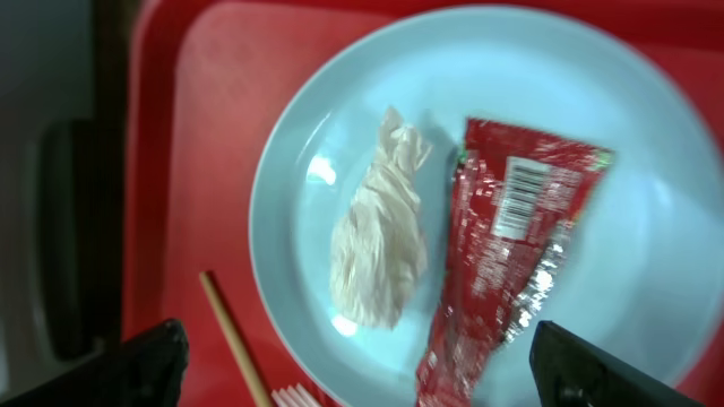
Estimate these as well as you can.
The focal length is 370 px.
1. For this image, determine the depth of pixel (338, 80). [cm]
15.9 cm
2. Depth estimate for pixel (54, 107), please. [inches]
7.7 in
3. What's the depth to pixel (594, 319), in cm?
15.3 cm
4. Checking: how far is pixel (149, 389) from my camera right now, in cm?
8.0 cm
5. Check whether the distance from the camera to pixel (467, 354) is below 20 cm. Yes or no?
yes
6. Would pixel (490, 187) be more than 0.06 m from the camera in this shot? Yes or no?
yes
